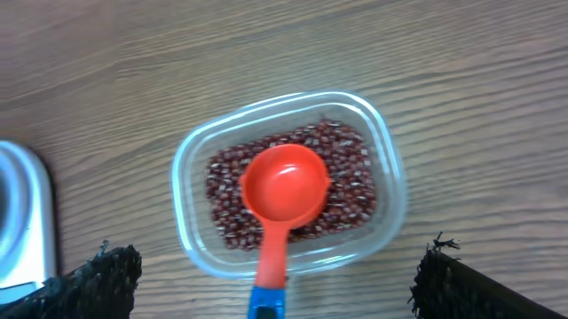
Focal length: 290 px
Aligning the TCP with the white scale at 27,205 requires a shift to the left.
Seen from the wrist camera, the orange scoop at 285,180 is offset from the fingertips by two millimetres to the right.
The distance from the fingertips to the container at 275,115 is one hundred thirty-seven millimetres.
The forward offset of the orange scoop at 285,180 from the gripper's fingertips along the gripper's pointing direction is one hundred thirty-nine millimetres.
The fingertips would draw even with the white scale at 27,205 after a forward move of one hundred sixty-eight millimetres.
